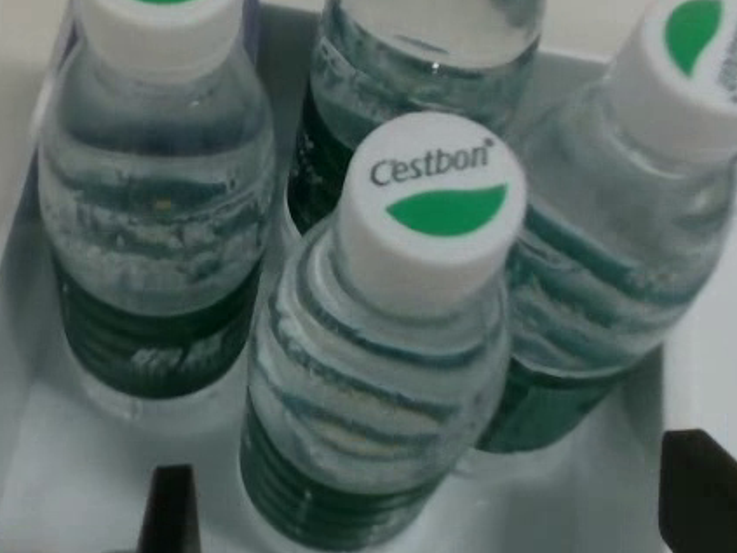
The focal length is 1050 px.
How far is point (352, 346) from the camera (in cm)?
21.2
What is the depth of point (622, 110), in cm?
21.0
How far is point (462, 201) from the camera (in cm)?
18.1
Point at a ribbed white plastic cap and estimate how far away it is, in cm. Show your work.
Pixel: (431, 217)
Endpoints: (395, 315), (460, 120)
Size in pixels = sqrt((460 - 395)^2 + (315 - 120)^2) = 206 px
Actual size ≈ 3.7 cm
Depth = focal length * actual size / size in pixels = 1050 * 3.7 / 206 = 18.9 cm
